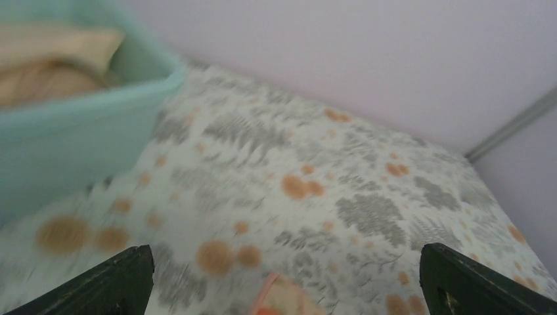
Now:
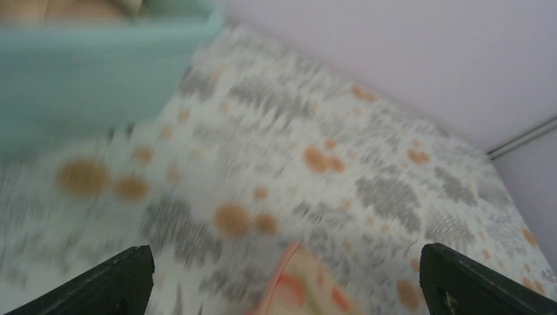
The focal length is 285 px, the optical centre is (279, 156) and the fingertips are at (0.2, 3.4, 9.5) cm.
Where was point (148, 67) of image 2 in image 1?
[116, 126]
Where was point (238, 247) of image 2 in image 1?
[222, 284]
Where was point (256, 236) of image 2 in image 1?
[239, 271]
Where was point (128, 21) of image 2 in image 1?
[97, 86]
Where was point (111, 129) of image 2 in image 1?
[89, 184]
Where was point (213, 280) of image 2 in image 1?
out of view
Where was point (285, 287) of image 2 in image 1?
out of view
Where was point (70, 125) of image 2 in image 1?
[46, 188]
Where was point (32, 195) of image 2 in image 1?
[12, 259]
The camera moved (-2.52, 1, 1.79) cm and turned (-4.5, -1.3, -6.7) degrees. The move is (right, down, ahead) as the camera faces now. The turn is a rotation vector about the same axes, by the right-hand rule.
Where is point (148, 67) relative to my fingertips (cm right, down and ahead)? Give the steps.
Match in image 1: (116, 126)
Lens distortion: small
With the camera's turn undone = (116, 126) rotated by (4.5, 1.3, 6.7) degrees = (128, 85)
Disparity in x = 128 − 148 = -20 px
Pixels from centre = 128 − 279 = -151 px
Depth = (focal length × move right − pixels from centre × move ahead) / disparity = (285 × (-2.52) − (-151) × 1.79) / (-20) = (-718.2 − (-270.29)) / (-20) = -447.91 / (-20) = 22.4 cm
Right of the camera = (x − centre x) × depth / focal length = (148 − 279) × 22.4 / 285 = -10.3 cm
Down from the camera = (y − centre y) × depth / focal length = (67 − 156) × 22.4 / 285 = -7.0 cm
Offset = (right, down, depth) − fingertips = (-10.3, -7.0, 22.4) − (0.2, 3.4, 9.5) = (-10.5, -10.4, 12.9) cm
If I closed now, would that point be between the fingertips? no
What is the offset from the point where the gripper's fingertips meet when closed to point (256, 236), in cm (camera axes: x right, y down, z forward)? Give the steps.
Match in image 1: (239, 271)
Lens distortion: small
With the camera's turn undone = (239, 271) rotated by (4.5, 1.3, 6.7) degrees = (235, 241)
Disparity in x = 235 − 256 = -21 px
Pixels from centre = 235 − 279 = -44 px
Depth = (focal length × move right − pixels from centre × move ahead) / disparity = (285 × (-2.52) − (-44) × 1.79) / (-21) = (-718.2 − (-78.76)) / (-21) = -639.44 / (-21) = 30.4 cm
Right of the camera = (x − centre x) × depth / focal length = (256 − 279) × 30.4 / 285 = -2.5 cm
Down from the camera = (y − centre y) × depth / focal length = (236 − 156) × 30.4 / 285 = 8.5 cm
Offset = (right, down, depth) − fingertips = (-2.5, 8.5, 30.4) − (0.2, 3.4, 9.5) = (-2.7, 5.1, 20.9) cm
If I closed now, would that point be between the fingertips? no
